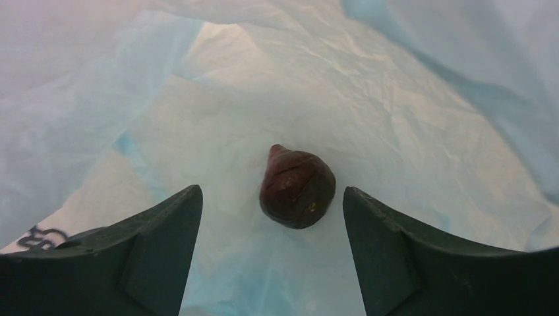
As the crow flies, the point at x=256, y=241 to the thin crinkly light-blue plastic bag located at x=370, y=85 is fifteen centimetres.
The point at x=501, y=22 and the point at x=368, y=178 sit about fifteen centimetres from each other.
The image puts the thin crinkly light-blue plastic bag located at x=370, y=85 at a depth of twenty-two centimetres.
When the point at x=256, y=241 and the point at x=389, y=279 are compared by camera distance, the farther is the point at x=256, y=241.
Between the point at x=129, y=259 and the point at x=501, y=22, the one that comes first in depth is the point at x=129, y=259.
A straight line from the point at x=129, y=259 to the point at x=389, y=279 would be eight centimetres long.
